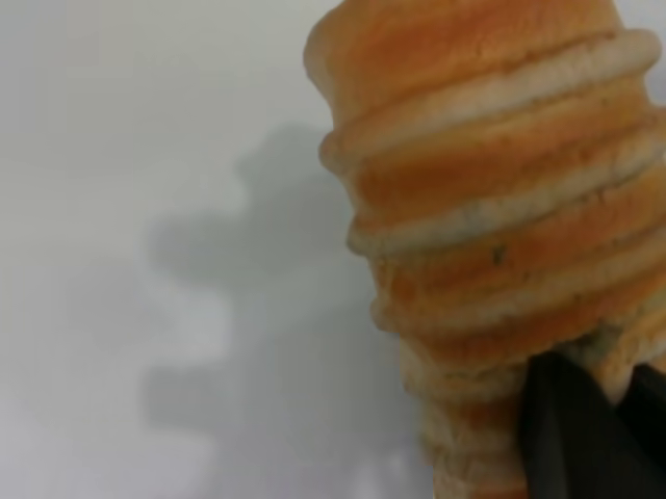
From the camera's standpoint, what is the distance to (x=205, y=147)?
291 millimetres

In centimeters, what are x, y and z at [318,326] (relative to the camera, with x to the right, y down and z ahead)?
(-1.0, 3.2, 29.4)

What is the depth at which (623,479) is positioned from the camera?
0.09 metres

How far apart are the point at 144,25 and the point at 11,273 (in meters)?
0.12

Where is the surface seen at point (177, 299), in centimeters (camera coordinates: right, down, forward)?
(-7.3, 1.9, 28.6)

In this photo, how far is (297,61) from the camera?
0.984 ft

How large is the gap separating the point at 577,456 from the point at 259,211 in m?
0.22

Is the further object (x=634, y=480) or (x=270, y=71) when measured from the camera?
(x=270, y=71)

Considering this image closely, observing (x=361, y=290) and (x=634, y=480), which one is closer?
(x=634, y=480)

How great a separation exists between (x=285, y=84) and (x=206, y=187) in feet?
0.20

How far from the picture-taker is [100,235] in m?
0.28

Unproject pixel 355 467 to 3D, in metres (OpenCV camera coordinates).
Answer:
(0.007, 0.096, 0.292)

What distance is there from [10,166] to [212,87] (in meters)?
0.09

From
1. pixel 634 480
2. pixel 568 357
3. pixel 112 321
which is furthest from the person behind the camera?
pixel 112 321

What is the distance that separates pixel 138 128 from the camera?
0.29 m

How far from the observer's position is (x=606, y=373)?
115 millimetres

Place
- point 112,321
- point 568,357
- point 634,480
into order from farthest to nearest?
point 112,321 > point 568,357 > point 634,480

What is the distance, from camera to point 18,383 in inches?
10.85

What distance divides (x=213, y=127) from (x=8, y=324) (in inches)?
4.86

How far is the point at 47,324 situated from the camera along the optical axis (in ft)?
0.91

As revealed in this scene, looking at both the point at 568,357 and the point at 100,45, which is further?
the point at 100,45

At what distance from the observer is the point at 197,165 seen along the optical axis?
0.29 metres

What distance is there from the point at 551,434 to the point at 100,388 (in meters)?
0.23
